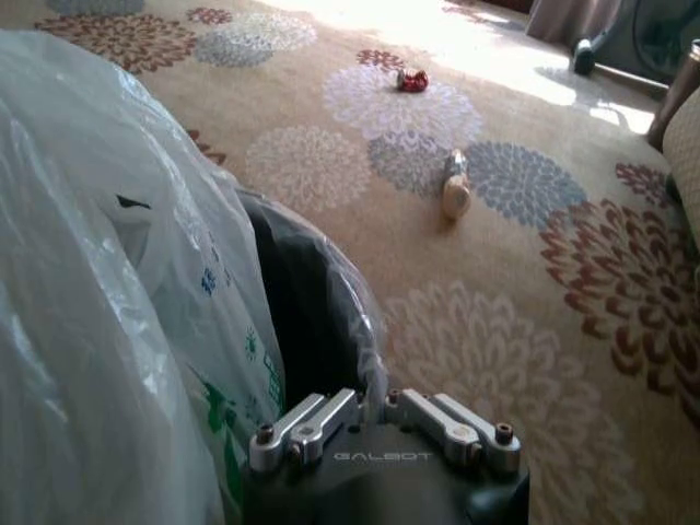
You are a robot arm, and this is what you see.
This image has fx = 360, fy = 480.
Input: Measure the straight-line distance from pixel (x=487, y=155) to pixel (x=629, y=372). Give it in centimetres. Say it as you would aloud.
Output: Sixty centimetres.
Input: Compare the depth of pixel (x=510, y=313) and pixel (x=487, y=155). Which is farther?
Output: Pixel (x=487, y=155).
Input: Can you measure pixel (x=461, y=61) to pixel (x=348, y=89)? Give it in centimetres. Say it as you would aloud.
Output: Sixty-seven centimetres.
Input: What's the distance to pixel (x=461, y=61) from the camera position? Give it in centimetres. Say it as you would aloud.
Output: One hundred sixty-two centimetres.
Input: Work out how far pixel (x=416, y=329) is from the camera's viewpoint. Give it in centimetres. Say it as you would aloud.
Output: Sixty-three centimetres.
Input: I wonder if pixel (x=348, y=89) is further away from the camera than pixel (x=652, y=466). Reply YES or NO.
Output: YES.
